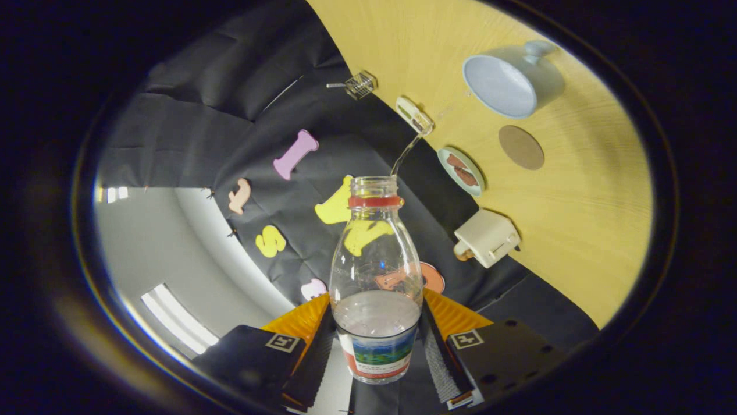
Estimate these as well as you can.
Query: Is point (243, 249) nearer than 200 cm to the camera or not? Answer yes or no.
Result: Yes.
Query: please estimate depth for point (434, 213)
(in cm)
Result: 78.0 cm.
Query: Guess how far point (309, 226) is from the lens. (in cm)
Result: 98.9 cm.
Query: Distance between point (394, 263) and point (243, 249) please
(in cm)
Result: 160.2 cm.
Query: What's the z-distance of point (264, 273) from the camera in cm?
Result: 121.1 cm.
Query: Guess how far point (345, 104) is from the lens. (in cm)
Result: 79.0 cm.
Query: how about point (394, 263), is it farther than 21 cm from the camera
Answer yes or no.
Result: No.
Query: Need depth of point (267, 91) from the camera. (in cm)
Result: 74.8 cm.
